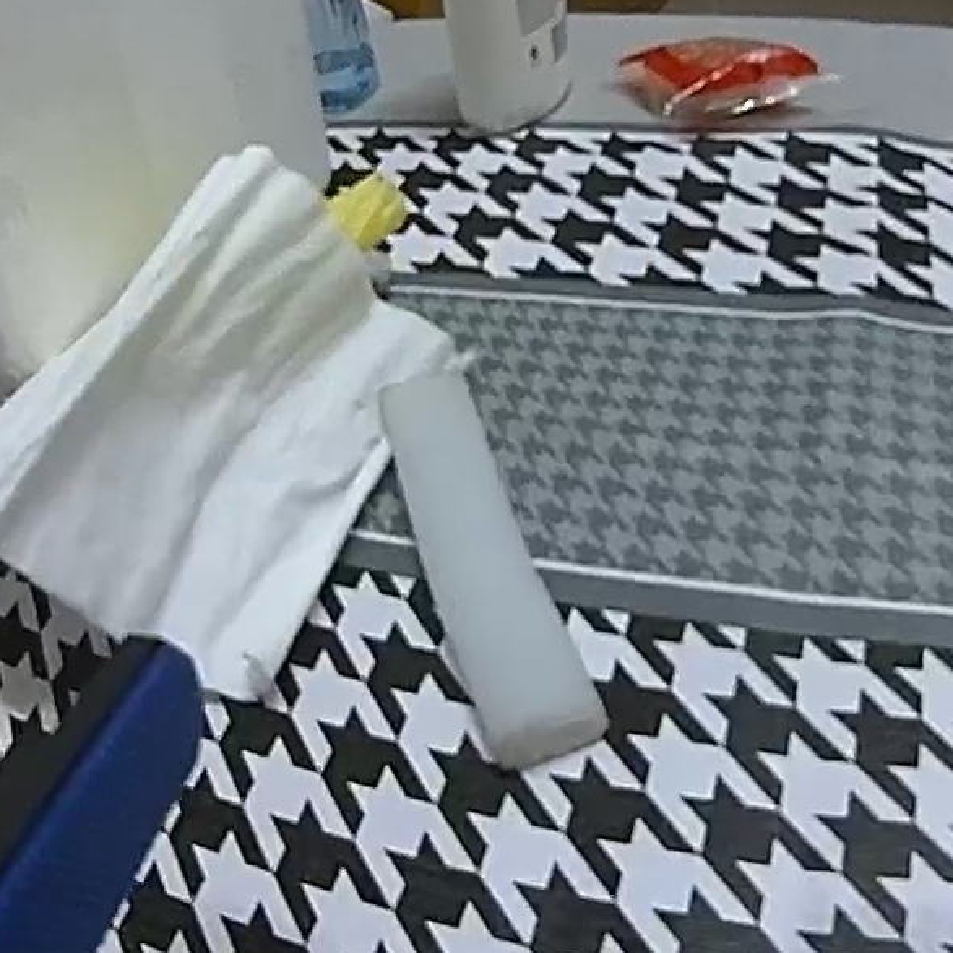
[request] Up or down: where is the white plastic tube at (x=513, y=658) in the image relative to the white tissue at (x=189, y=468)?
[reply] Down
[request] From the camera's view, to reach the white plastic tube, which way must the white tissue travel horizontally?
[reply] Right
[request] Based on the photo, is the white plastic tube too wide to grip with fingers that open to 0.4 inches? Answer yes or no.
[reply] Yes
